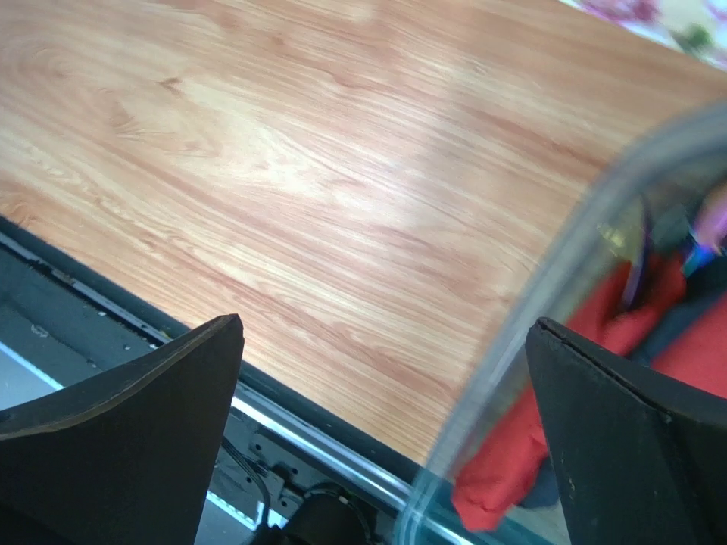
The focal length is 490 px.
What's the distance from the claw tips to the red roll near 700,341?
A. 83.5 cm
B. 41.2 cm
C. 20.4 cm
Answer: C.
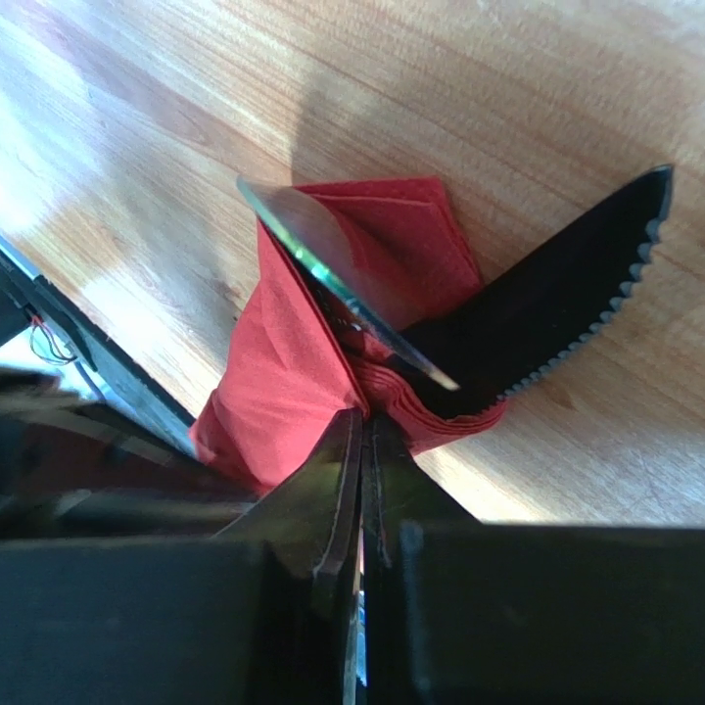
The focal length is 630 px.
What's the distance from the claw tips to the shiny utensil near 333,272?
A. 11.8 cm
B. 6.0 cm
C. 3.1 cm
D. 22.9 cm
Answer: B.
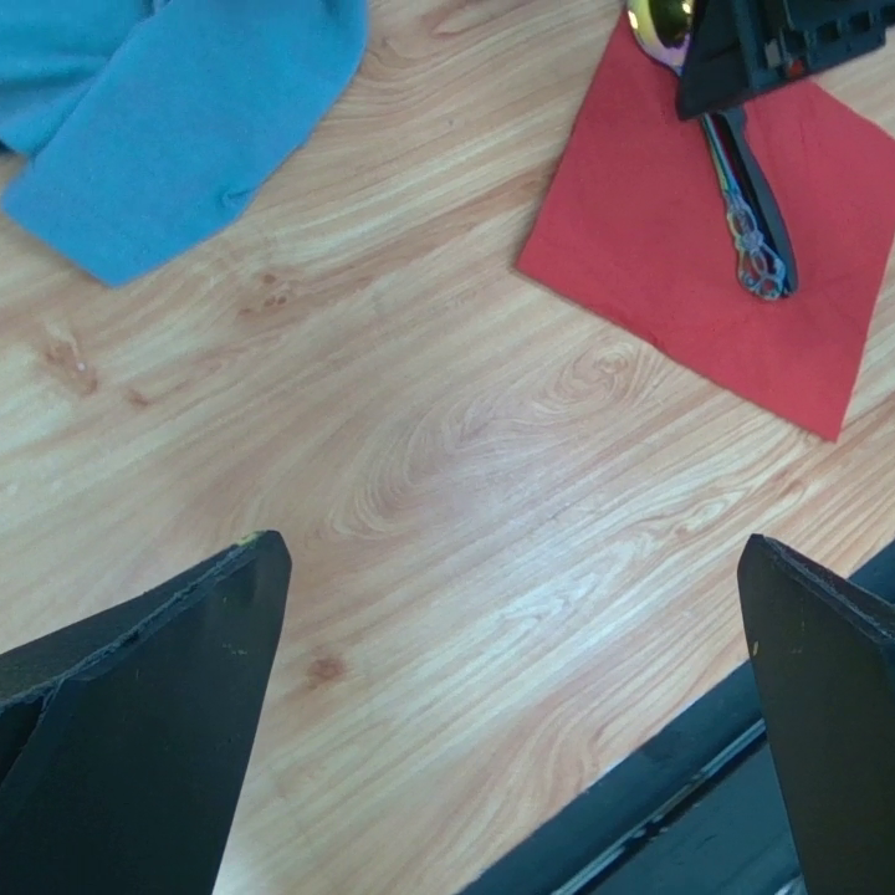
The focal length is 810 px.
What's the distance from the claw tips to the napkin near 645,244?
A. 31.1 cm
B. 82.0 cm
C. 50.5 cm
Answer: A.
